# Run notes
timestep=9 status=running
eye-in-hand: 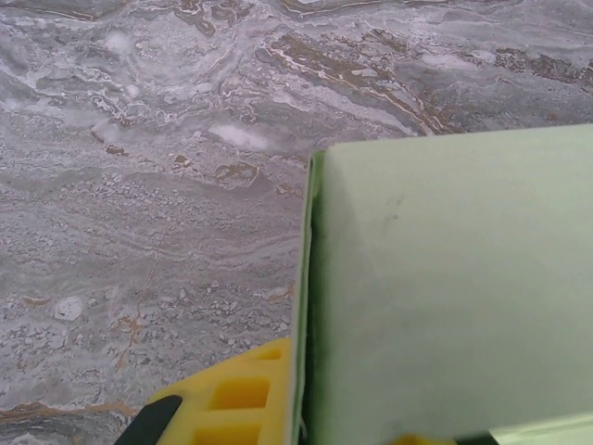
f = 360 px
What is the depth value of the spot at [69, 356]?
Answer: ~13.8 centimetres.
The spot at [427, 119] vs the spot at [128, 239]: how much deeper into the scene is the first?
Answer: ~5.5 centimetres.
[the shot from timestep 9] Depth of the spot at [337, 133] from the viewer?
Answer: ~20.6 centimetres.
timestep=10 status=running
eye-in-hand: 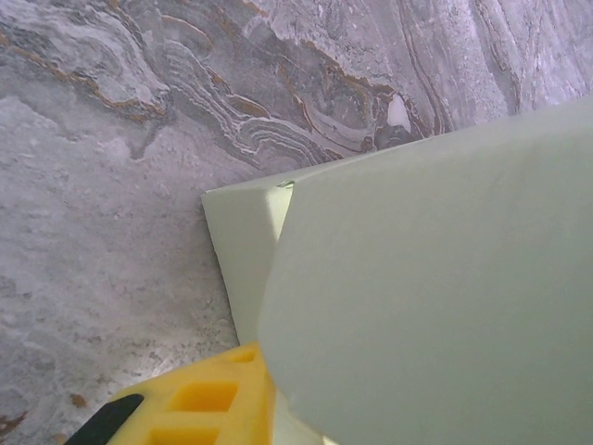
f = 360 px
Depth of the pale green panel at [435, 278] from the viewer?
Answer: ~5.9 centimetres.
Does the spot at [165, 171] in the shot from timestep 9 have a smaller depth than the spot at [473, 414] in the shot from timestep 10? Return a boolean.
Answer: False
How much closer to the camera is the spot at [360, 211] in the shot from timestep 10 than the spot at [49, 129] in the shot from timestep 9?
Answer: 11.7 centimetres.
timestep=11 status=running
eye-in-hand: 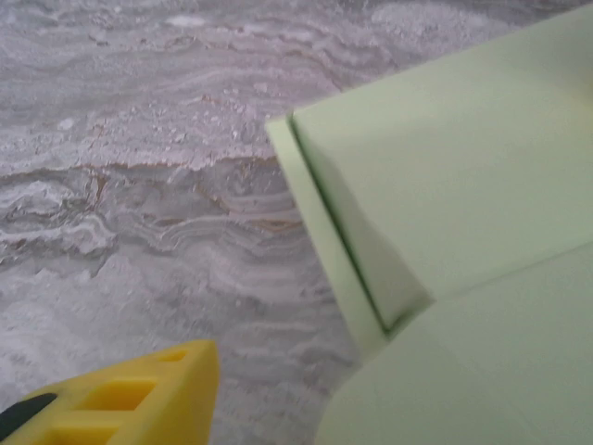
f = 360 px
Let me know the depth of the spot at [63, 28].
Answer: ~28.9 centimetres.
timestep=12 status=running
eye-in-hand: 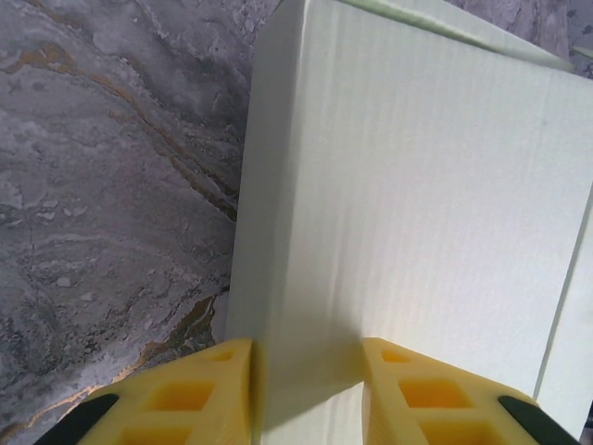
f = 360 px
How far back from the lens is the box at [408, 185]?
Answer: ~9.1 centimetres.
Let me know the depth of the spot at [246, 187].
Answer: ~10.5 centimetres.
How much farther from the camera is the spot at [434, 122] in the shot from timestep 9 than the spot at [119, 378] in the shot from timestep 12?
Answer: 11.7 centimetres.
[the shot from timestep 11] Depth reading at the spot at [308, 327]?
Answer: ~14.2 centimetres.
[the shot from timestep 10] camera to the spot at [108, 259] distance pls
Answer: ~9.3 centimetres.
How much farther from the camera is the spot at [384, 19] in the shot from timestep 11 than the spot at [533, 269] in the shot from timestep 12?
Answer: 11.7 centimetres.
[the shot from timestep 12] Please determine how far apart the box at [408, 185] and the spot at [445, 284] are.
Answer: ~3.2 centimetres.
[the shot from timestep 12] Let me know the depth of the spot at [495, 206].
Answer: ~10.5 centimetres.
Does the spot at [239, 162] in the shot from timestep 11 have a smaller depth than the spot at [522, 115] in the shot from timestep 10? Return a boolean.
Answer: True
